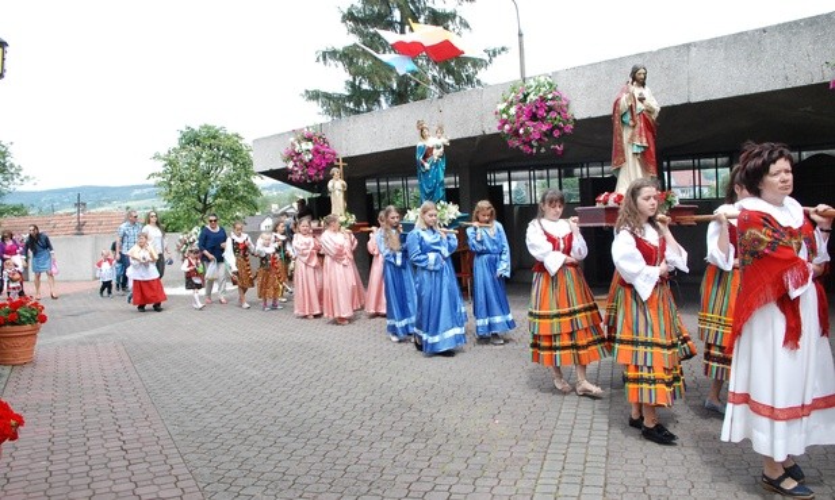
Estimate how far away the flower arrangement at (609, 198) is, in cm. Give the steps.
Endpoints: (595, 199), (623, 198)
Actual span ≈ 35.4 cm
Span in the image = √((623 − 595)² + (199 − 198)²) = 28 px
Focal length ≈ 780 px
Depth = focal length × actual span / span in the image = 780 × 35.4 / 28 = 986.1 cm
